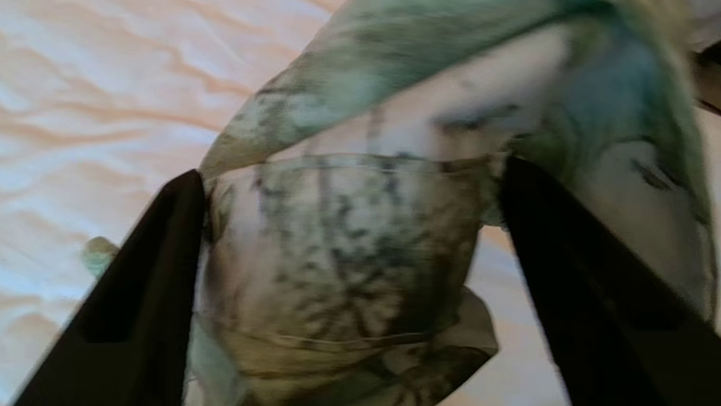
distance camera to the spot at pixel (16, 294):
372 millimeters.
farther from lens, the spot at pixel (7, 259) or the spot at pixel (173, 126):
The spot at pixel (173, 126).
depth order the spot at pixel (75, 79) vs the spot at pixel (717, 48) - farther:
The spot at pixel (717, 48).
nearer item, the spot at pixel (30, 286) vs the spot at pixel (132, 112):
The spot at pixel (30, 286).
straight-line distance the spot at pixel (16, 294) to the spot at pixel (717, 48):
1613 millimeters.
